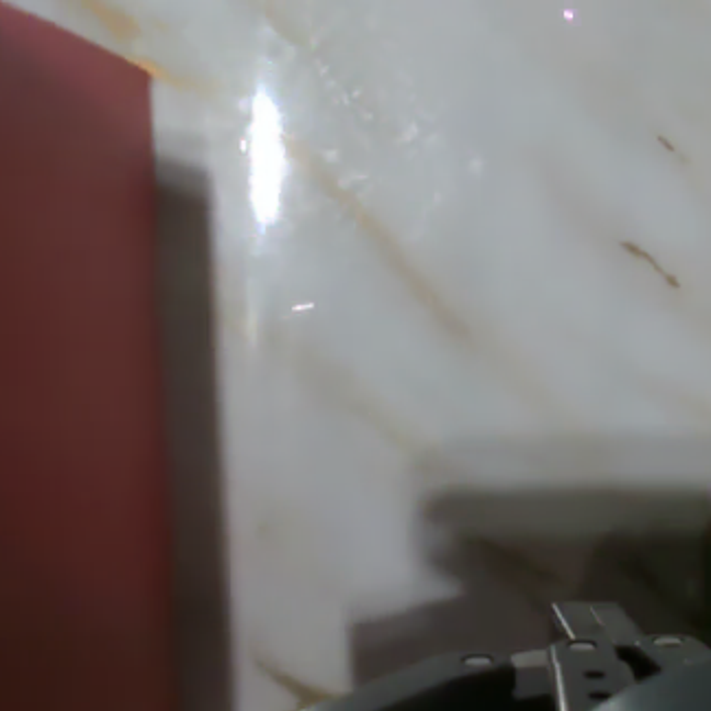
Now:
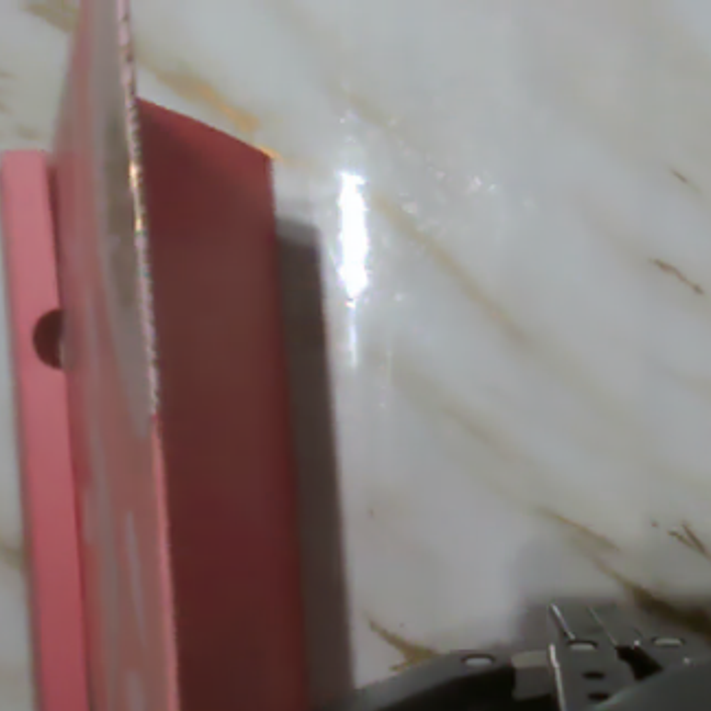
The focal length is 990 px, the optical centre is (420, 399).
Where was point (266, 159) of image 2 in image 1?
[146, 76]
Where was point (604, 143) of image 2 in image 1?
[573, 92]
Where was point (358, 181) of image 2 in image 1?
[269, 116]
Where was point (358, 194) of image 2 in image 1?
[267, 133]
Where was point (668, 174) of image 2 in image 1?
[647, 136]
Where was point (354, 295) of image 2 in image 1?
[252, 260]
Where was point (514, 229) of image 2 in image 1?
[457, 191]
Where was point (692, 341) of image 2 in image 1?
[660, 341]
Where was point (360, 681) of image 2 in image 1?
out of view
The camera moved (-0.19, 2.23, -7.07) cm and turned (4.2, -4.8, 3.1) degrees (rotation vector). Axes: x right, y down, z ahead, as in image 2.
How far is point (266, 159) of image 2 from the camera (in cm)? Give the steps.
Same point in image 1: (146, 76)
Lens distortion: small
Without the rotation = (146, 76) rotated by (-4.2, 4.8, -3.1) degrees = (224, 172)
Disparity in x = 224 - 266 = -42 px
Pixels from centre = 224 - 420 = -196 px
Depth = (focal length * move right - pixels from centre * move ahead) / disparity = (990 * (-0.19) - (-196) * (-7.07)) / (-42) = (-188.1 - 1385.72) / (-42) = -1573.82 / (-42) = 37.5 cm
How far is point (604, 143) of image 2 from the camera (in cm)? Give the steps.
Same point in image 1: (573, 92)
Lens distortion: small
Without the rotation = (573, 92) rotated by (-4.2, 4.8, -3.1) degrees = (640, 156)
Disparity in x = 640 - 604 = 36 px
Pixels from centre = 640 - 420 = 220 px
Depth = (focal length * move right - pixels from centre * move ahead) / disparity = (990 * (-0.19) - 220 * (-7.07)) / 36 = (-188.1 - (-1555.4)) / 36 = 1367.3 / 36 = 38.0 cm
